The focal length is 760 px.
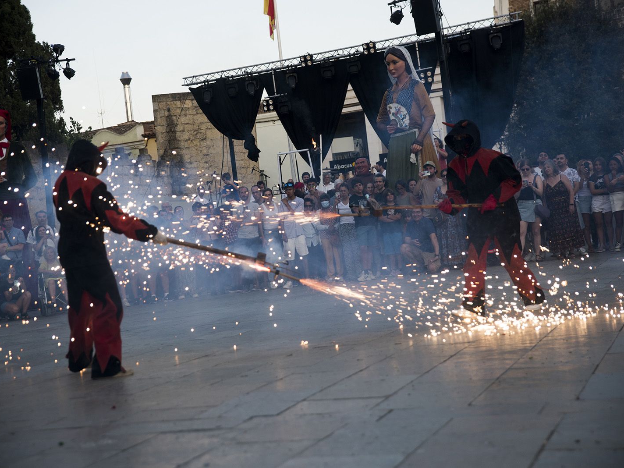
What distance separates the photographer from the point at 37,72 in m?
14.9

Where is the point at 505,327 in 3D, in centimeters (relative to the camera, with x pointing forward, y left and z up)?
(670, -171, -82)

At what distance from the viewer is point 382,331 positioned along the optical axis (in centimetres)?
715

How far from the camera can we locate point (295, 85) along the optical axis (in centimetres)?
2001

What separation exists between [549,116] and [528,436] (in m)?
26.7

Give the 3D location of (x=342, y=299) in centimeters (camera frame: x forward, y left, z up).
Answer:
(1050, -42, -90)

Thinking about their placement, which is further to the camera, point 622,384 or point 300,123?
point 300,123

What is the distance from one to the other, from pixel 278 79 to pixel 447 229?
28.5ft

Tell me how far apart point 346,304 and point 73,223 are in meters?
4.48

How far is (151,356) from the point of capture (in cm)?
693

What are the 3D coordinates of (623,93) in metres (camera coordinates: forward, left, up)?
(28.37, -11.62, 5.24)

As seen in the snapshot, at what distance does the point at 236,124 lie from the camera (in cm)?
2048

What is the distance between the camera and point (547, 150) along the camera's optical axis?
28.6m

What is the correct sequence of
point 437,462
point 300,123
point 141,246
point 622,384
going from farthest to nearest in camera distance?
point 300,123, point 141,246, point 622,384, point 437,462

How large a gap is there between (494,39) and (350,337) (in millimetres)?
12757

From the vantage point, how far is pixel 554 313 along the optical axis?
23.6 ft

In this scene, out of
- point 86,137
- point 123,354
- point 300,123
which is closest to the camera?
point 123,354

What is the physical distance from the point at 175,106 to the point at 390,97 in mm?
18213

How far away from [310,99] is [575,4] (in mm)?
13641

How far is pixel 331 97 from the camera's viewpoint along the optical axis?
65.9ft

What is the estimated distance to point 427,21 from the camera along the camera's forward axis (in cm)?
1408

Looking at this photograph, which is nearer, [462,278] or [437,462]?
[437,462]

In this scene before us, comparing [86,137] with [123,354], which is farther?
[86,137]
